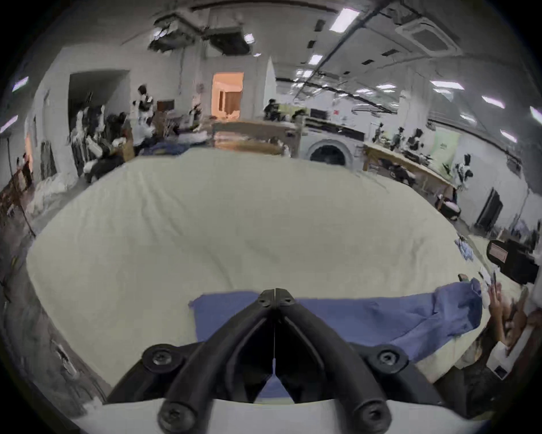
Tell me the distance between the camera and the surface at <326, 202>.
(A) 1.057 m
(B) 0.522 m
(B) 0.522 m
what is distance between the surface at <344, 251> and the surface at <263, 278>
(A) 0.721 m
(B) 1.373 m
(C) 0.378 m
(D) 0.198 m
(D) 0.198 m
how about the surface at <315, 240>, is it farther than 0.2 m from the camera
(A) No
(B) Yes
(B) Yes
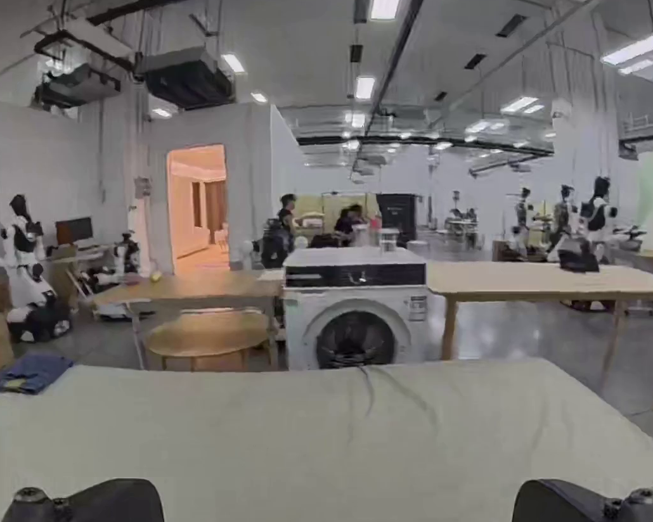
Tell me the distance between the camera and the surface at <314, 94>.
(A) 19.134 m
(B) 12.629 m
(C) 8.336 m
(C) 8.336 m
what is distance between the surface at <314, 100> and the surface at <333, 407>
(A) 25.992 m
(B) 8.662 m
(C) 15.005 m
(B) 8.662 m
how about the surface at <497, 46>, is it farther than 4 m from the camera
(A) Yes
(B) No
(A) Yes
